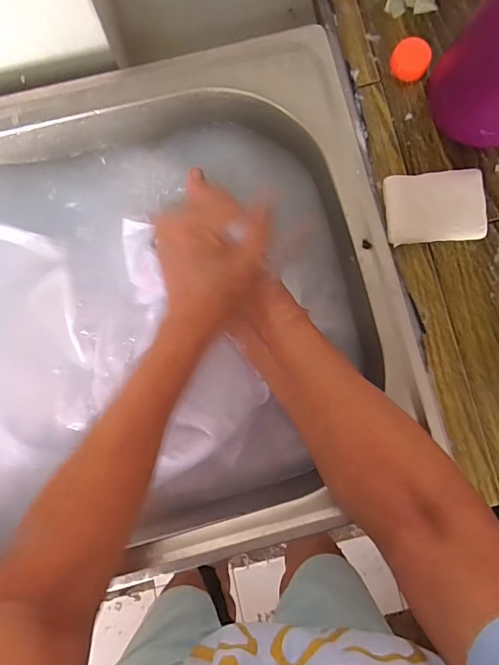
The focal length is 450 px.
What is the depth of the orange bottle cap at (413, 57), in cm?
37.4
